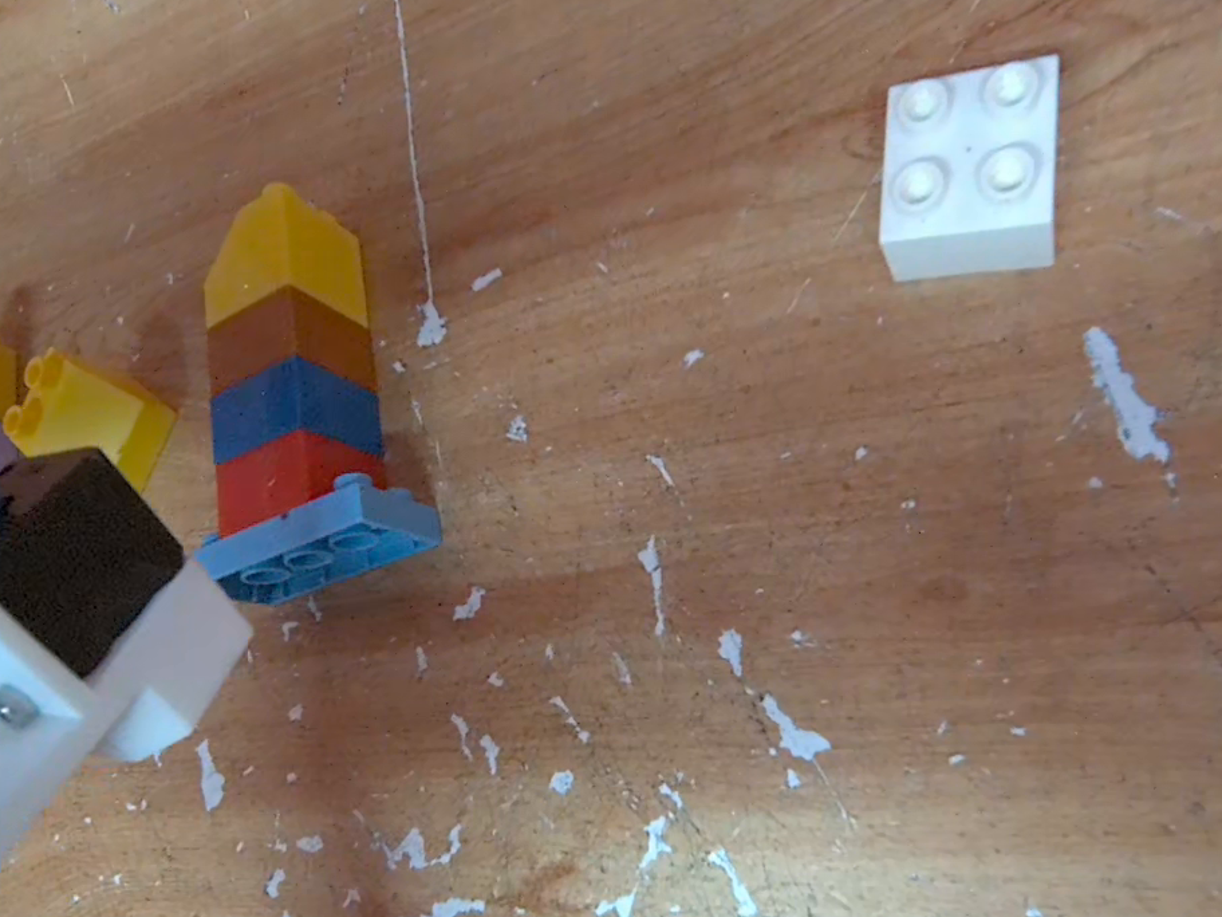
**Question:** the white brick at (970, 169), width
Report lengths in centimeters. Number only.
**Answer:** 3.2

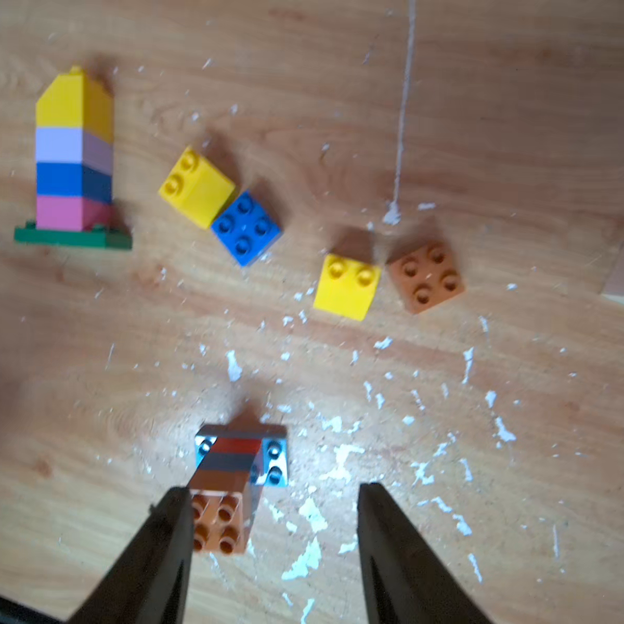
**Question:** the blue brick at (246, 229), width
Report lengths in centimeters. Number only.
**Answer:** 3.2

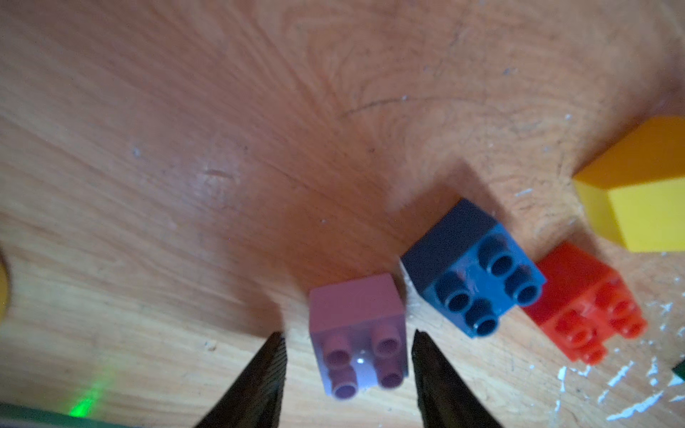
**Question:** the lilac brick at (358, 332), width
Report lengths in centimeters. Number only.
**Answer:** 3.0

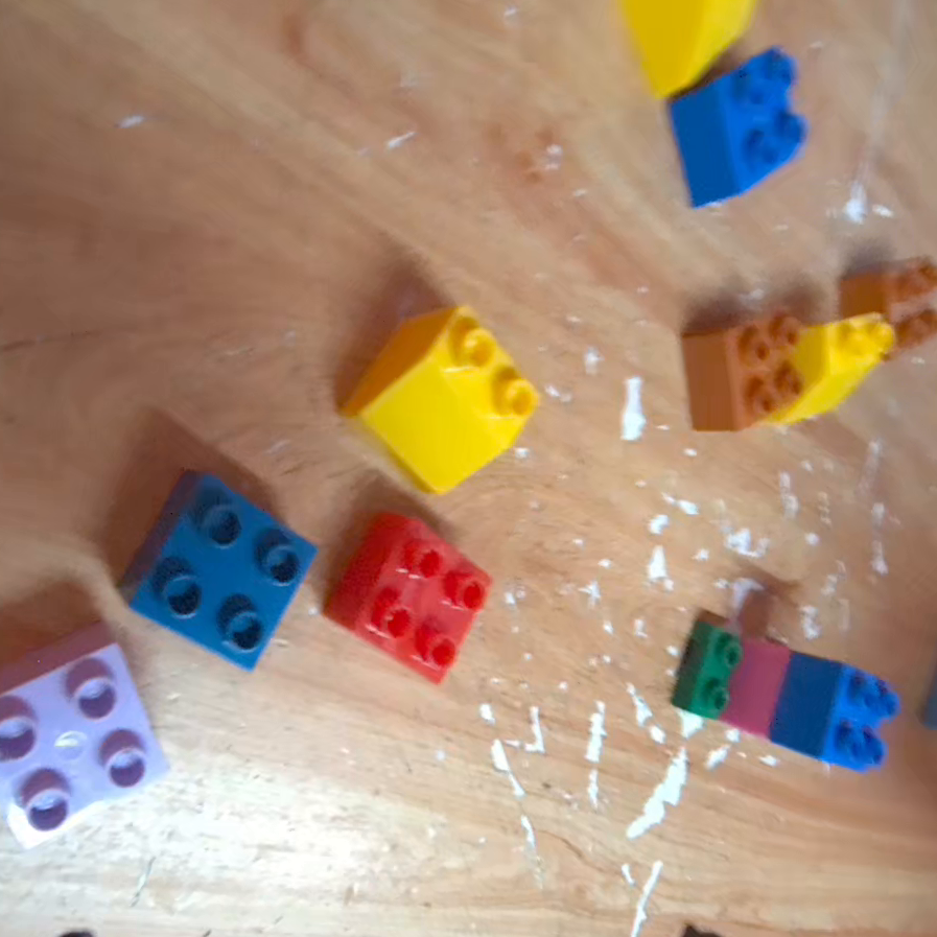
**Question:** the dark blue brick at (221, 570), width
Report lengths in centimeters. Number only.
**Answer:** 3.3

